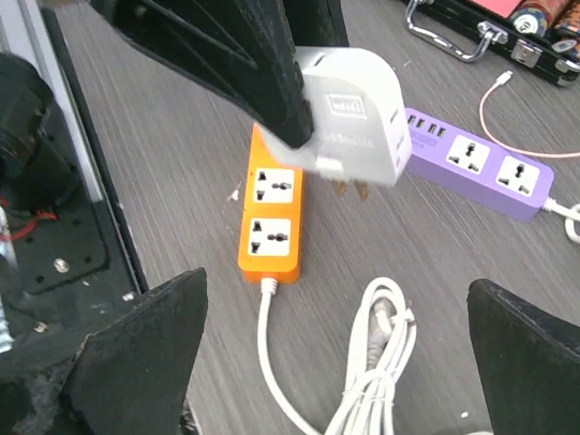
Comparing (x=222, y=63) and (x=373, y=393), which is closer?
(x=222, y=63)

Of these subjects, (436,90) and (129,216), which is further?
(436,90)

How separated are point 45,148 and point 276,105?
1.009ft

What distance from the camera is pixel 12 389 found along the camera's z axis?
0.066 metres

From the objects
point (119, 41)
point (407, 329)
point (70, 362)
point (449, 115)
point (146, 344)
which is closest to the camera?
point (70, 362)

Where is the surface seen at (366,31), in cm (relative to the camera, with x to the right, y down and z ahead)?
(8.9, -21.6, 53.7)

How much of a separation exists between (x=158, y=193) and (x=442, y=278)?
275mm

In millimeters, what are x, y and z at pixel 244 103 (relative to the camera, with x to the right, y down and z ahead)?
(-17, -43, 181)

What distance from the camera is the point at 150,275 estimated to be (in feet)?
1.372

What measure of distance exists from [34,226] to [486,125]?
1.454 feet

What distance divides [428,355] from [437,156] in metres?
0.179

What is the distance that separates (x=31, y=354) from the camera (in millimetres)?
86

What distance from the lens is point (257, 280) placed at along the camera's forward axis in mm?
400

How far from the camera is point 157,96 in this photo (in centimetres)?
51.0

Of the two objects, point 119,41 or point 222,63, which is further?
point 119,41

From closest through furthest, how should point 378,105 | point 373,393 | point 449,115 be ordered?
point 378,105, point 373,393, point 449,115

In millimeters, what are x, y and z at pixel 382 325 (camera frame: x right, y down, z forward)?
(72, 84, 353)

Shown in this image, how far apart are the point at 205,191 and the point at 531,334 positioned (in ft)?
1.271

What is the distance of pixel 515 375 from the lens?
0.101 meters

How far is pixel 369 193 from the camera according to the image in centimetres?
43.9

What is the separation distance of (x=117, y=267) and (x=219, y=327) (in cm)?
10.7

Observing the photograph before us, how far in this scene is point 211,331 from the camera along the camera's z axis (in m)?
0.392

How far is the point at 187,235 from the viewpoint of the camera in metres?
0.434
